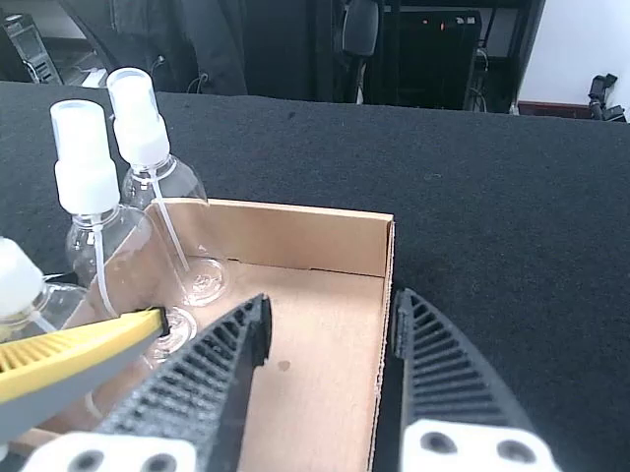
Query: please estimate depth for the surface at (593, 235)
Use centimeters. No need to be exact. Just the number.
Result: 28
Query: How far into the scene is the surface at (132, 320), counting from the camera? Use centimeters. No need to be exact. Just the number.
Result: 16
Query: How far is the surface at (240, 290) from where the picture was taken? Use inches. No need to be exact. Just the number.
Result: 11
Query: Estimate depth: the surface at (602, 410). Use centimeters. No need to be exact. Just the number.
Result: 21
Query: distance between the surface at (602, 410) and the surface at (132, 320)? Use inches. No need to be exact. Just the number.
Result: 8
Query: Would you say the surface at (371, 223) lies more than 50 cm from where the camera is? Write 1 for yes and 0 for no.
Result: 0
